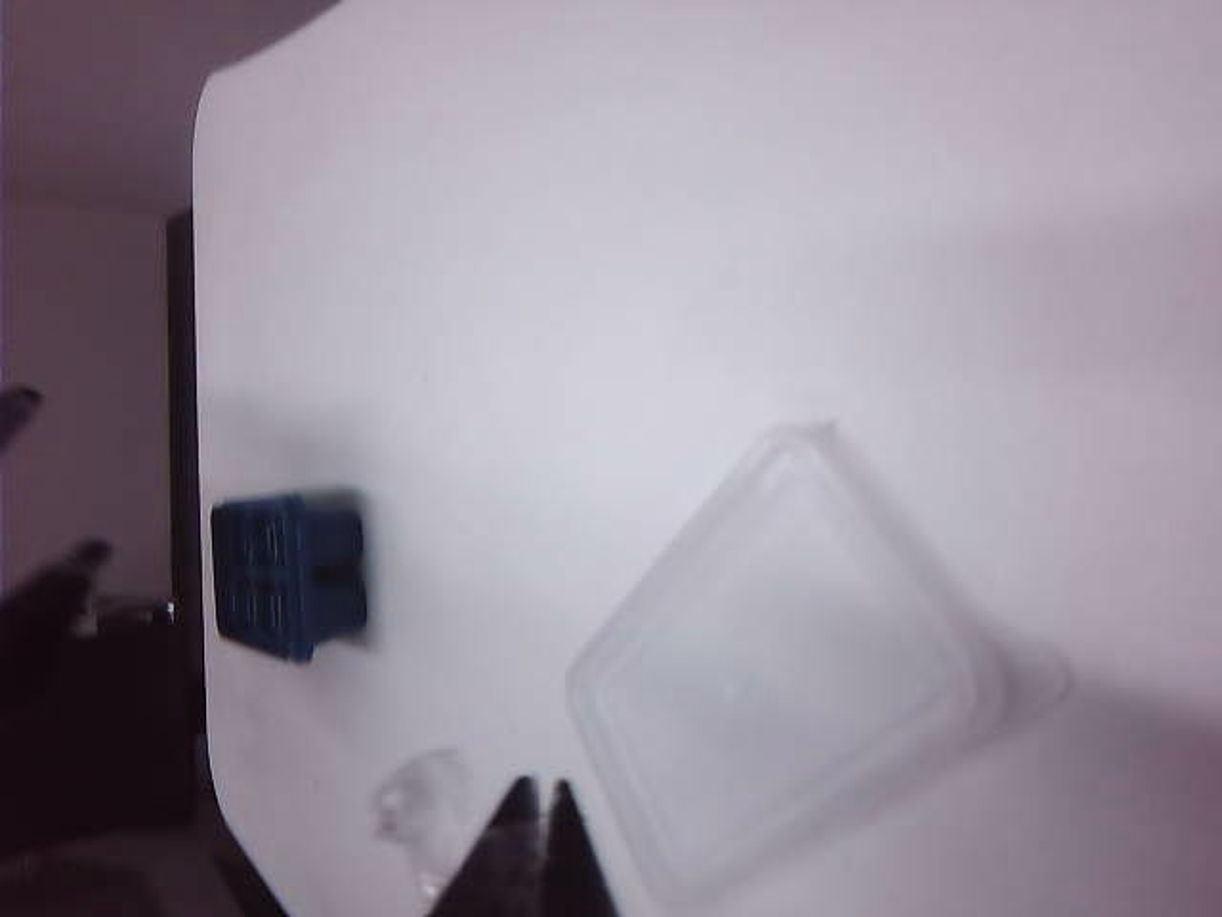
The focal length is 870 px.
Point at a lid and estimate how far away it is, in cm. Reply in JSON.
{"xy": [802, 669], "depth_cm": 18.9}
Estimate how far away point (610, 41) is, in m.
0.237
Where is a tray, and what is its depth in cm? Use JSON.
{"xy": [287, 575], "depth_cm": 34.9}
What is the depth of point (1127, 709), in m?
0.138
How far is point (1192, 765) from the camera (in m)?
0.131
